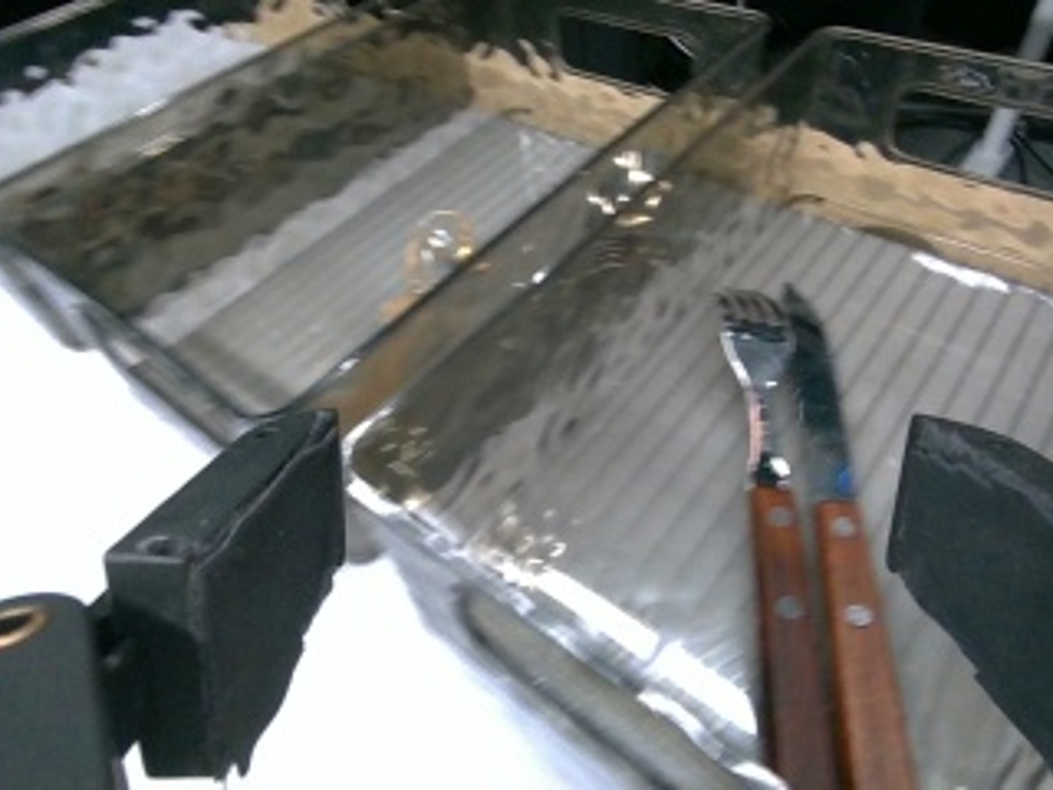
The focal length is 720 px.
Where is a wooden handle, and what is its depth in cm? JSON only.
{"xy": [794, 706], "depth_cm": 17.6}
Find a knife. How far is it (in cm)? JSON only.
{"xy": [873, 742], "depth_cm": 17.2}
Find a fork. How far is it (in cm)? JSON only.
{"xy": [758, 337], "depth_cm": 26.4}
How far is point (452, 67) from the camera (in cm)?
38.0
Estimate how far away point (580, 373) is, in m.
0.237
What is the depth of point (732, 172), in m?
0.269
